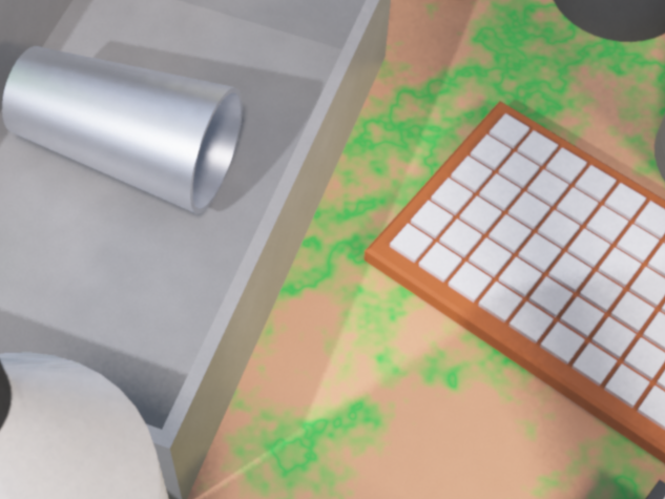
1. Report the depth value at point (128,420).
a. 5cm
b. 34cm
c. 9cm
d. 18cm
b
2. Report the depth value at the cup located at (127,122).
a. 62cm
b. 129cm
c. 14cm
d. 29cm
a
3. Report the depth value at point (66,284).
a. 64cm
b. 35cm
a
